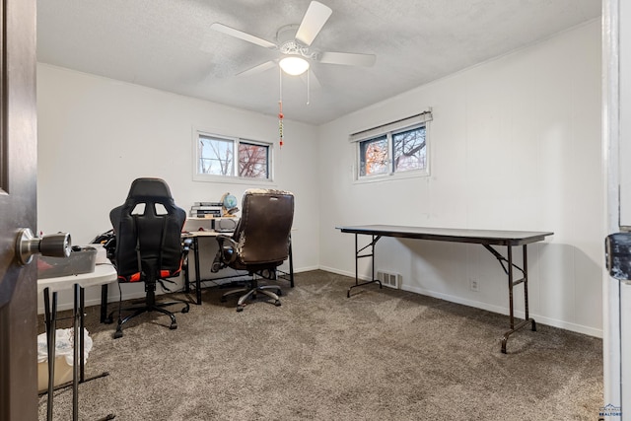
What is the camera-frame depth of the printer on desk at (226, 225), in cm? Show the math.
Opposite edges: (214, 224), (237, 224)
Physical size across the view ~ 30.7 cm
Size in pixels = 237 - 214 = 23 px
Focal length ~ 300 px
Distance from the camera = focal length * physical size / size in pixels = 300 * 30.7 / 23 = 400.4 cm
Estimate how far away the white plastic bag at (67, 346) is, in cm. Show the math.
Opposite edges: (37, 346), (92, 346)
Physical size across the view ~ 31.5 cm
Size in pixels = 92 - 37 = 55 px
Distance from the camera = focal length * physical size / size in pixels = 300 * 31.5 / 55 = 171.8 cm
